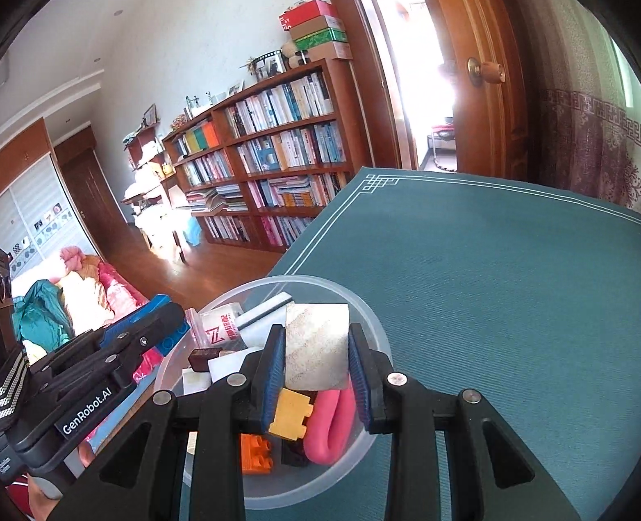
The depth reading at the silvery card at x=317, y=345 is 11 centimeters.
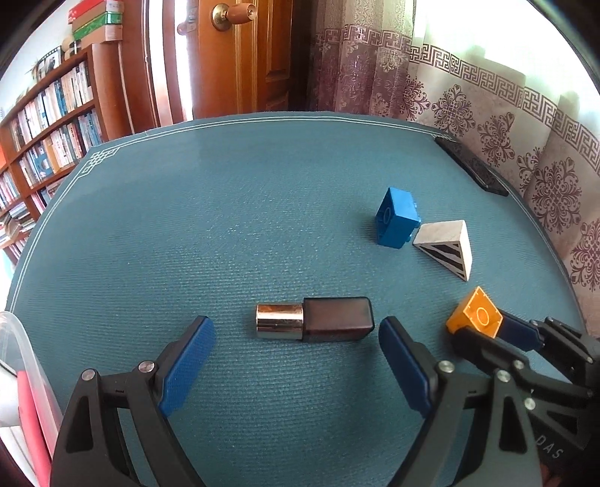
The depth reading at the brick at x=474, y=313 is 11 centimeters.
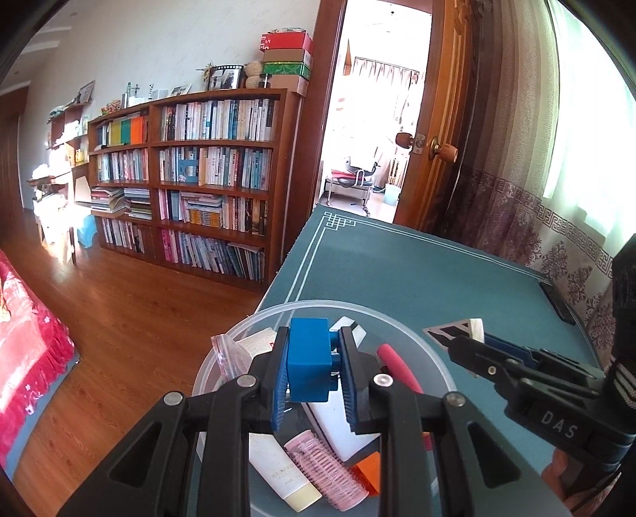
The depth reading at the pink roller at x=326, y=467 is 13 centimeters.
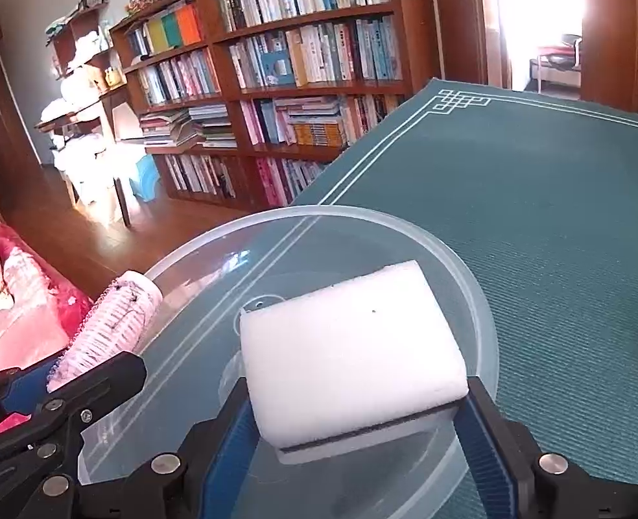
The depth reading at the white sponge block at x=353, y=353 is 11 centimeters.
